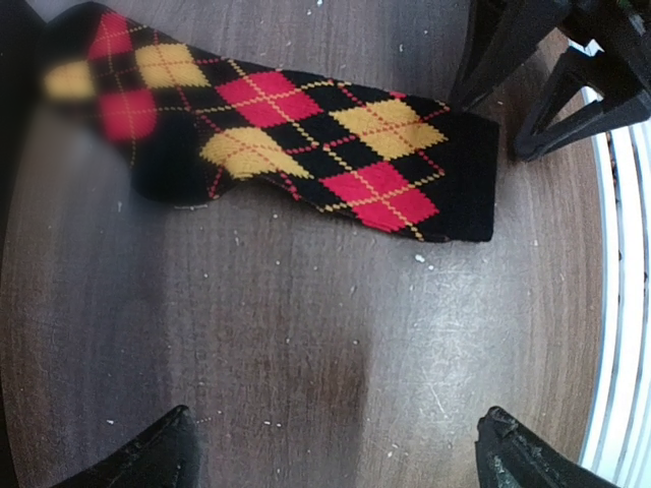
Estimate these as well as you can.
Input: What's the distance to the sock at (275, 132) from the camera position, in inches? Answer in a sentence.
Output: The estimated depth of the sock at (275, 132) from the camera is 6.3 inches.
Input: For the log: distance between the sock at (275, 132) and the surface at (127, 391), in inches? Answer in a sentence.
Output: The 3D distance between the sock at (275, 132) and the surface at (127, 391) comes to 6.2 inches.
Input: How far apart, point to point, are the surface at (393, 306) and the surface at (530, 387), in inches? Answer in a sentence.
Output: The direct distance between the surface at (393, 306) and the surface at (530, 387) works out to 3.7 inches.
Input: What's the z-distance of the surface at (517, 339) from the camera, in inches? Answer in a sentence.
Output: The range from the camera to the surface at (517, 339) is 6.4 inches.
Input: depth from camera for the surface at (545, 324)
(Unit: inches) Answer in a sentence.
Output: The surface at (545, 324) is at a depth of 6.4 inches.
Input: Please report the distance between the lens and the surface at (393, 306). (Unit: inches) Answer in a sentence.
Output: The camera sees the surface at (393, 306) at a depth of 6.3 inches.
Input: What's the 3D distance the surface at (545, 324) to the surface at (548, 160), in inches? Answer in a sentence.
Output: Measured in 3D, the distance from the surface at (545, 324) to the surface at (548, 160) is 3.8 inches.
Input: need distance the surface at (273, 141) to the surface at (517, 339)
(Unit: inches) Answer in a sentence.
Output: The surface at (273, 141) and the surface at (517, 339) sit about 6.4 inches from each other.
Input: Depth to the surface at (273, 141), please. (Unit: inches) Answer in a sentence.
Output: The camera sees the surface at (273, 141) at a depth of 6.2 inches.
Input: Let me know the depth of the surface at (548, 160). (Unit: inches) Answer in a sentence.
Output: Measured from the camera, the surface at (548, 160) is 6.7 inches away.
